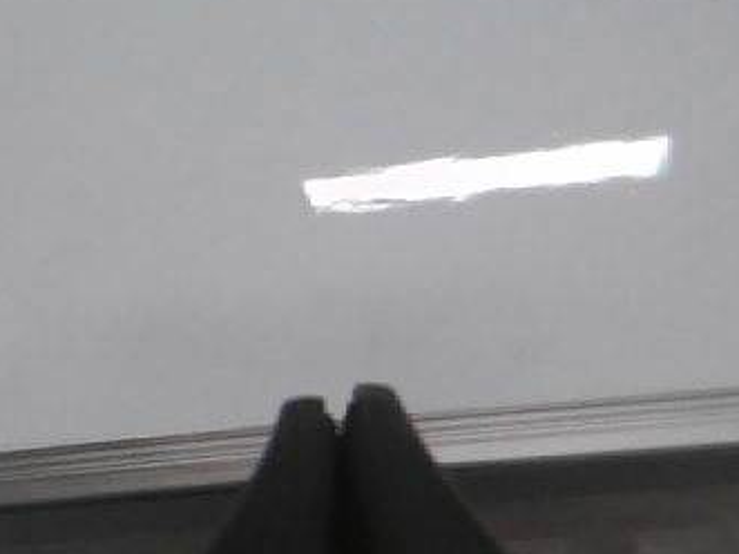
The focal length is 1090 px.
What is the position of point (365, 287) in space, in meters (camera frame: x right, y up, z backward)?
(-0.002, -0.003, -0.362)

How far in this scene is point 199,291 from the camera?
364 millimetres

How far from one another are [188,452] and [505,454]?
0.339 ft

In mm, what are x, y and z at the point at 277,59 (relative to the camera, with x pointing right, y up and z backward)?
(-30, 72, -358)

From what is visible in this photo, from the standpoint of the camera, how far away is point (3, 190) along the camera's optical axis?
36.5cm

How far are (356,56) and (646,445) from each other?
0.156m

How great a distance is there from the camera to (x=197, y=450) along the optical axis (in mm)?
365

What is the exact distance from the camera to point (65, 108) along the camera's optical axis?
0.363 m

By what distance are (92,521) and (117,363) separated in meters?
0.054

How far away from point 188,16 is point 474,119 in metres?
0.102

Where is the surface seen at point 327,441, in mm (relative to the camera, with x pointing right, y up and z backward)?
(-4, -15, -102)

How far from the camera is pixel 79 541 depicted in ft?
1.376

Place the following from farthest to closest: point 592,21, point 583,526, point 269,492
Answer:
point 583,526 → point 592,21 → point 269,492

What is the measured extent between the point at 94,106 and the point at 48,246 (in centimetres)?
5.0

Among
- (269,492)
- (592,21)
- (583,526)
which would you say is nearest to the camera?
(269,492)

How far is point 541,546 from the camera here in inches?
16.95

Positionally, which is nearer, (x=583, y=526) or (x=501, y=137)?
(x=501, y=137)

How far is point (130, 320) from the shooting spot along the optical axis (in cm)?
36.6

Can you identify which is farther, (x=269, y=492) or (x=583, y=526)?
(x=583, y=526)

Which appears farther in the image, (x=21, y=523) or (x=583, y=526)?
(x=583, y=526)

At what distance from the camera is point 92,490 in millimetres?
365

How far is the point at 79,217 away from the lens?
365mm

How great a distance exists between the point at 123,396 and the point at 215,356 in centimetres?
3.3
